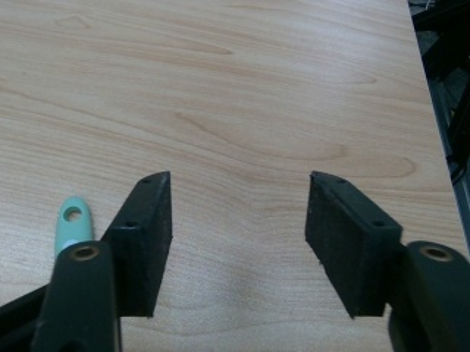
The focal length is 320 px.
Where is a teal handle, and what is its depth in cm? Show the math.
Position in the image: (75, 231)
Opposite edges: (56, 226), (91, 226)
Span in the image = 91 − 56 = 35 px
Physical span ≈ 1.5 cm
Distance = focal length × physical span ÷ span in the image = 320 × 1.5 ÷ 35 = 13.7 cm
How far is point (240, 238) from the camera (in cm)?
15.2
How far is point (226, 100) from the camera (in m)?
0.190
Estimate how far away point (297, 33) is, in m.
0.227
